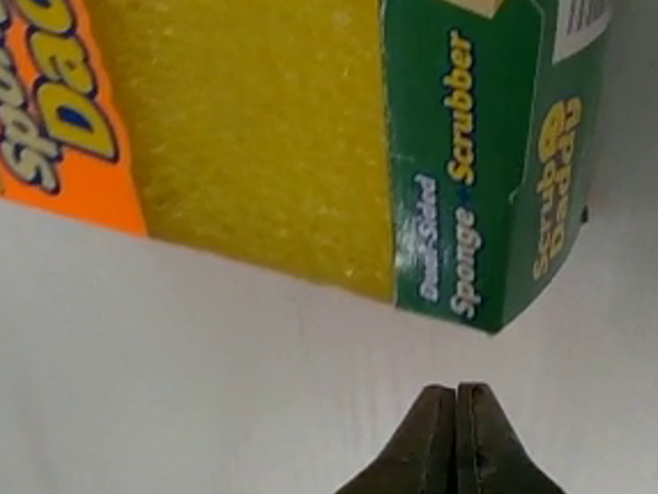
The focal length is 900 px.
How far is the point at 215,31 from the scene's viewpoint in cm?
12.9

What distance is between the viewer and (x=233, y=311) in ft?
0.704

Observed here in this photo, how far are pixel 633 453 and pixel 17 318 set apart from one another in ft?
0.537

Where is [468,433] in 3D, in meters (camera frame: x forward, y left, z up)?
(0.114, -0.018, -0.024)

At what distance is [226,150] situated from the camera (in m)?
0.138

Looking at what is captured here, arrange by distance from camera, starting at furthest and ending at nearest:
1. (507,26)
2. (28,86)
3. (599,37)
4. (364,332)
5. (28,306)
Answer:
(28,306) → (364,332) → (28,86) → (599,37) → (507,26)

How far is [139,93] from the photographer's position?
0.460 ft

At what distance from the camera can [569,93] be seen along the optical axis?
123mm

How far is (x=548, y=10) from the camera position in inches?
4.22

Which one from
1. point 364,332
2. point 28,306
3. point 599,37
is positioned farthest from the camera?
point 28,306

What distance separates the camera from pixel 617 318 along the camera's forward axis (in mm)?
167

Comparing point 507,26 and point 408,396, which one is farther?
point 408,396

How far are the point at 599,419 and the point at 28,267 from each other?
0.147m

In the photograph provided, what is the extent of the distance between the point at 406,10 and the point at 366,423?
12.0cm

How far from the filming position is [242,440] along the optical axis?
23.3 centimetres

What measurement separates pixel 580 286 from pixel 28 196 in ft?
0.326

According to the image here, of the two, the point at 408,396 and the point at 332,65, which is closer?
the point at 332,65

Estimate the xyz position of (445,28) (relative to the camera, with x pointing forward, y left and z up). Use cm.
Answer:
(11.2, -1.5, 2.7)

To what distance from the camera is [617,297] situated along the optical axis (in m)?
0.165

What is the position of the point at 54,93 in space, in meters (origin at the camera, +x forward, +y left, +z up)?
(0.148, 0.041, 0.024)

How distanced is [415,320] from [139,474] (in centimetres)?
10.9

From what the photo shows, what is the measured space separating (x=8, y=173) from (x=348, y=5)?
0.240ft

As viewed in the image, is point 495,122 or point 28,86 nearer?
point 495,122
